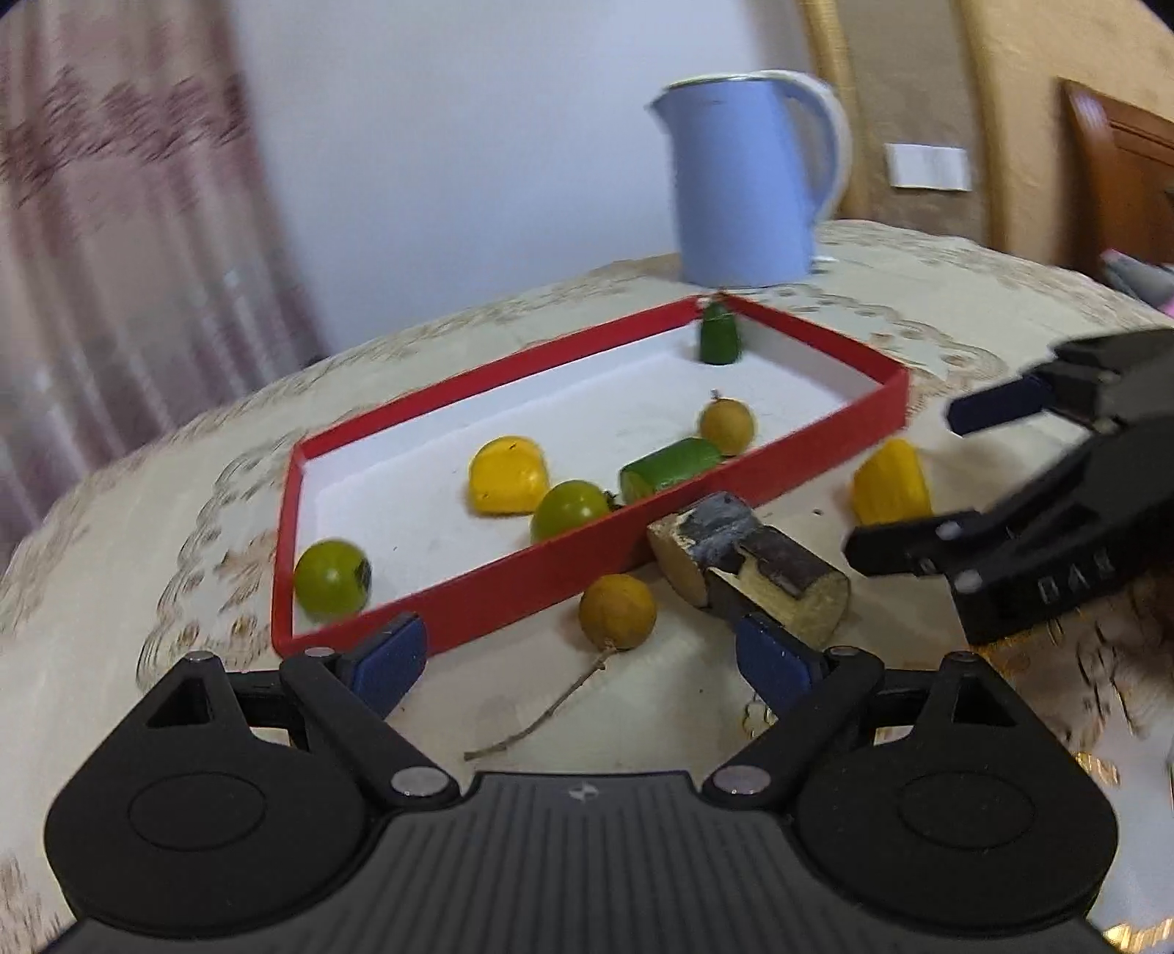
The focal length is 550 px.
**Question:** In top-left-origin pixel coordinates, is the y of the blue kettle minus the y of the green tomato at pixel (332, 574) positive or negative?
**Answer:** negative

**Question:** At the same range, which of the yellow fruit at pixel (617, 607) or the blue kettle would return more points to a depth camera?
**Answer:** the blue kettle

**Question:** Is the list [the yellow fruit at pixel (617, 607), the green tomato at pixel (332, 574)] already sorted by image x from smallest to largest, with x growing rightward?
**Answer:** no

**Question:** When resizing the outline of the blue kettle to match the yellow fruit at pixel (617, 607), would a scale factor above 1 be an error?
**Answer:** yes

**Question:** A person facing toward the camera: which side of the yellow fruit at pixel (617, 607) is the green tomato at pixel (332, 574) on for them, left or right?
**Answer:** right

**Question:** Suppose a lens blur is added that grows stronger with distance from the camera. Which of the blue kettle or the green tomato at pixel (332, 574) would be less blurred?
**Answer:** the green tomato

